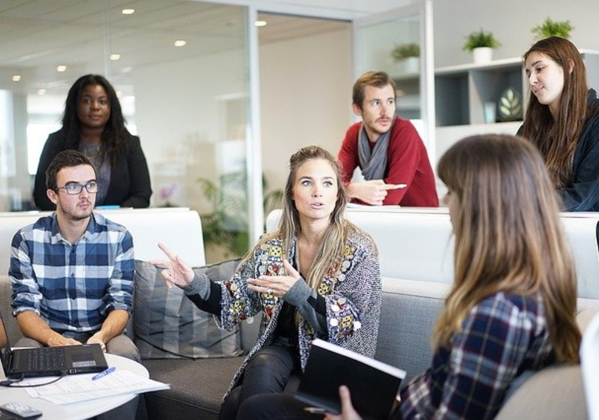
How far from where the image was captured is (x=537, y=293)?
1576 mm

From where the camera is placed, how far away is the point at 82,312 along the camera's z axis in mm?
3230

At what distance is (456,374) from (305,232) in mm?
1339

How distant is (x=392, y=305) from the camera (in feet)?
9.37

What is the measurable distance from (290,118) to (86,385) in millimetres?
6997

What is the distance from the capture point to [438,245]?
2994 millimetres

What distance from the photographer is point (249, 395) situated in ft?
8.19

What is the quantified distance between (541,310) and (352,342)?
1.12 meters

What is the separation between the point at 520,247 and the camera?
63.0 inches

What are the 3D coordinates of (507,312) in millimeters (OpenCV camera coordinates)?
(366, 181, 1554)

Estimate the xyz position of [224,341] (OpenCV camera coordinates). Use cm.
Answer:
(-30, 52, 349)

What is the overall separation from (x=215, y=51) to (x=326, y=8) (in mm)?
1032

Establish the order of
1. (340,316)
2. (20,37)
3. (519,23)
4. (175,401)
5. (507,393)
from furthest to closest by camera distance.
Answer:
(519,23), (20,37), (175,401), (340,316), (507,393)

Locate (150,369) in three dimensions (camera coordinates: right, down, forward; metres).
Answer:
(-0.56, 0.60, 3.31)

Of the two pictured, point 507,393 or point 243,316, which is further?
point 243,316

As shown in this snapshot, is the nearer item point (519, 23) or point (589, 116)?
point (589, 116)

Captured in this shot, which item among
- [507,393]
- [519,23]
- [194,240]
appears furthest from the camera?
[519,23]

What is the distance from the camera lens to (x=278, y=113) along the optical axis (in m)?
9.18

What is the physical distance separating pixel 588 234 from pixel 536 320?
3.55 ft

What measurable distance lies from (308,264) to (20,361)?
911 millimetres

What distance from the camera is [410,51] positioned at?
6488mm

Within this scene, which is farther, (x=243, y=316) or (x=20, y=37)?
(x=20, y=37)

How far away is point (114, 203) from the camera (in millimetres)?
4488
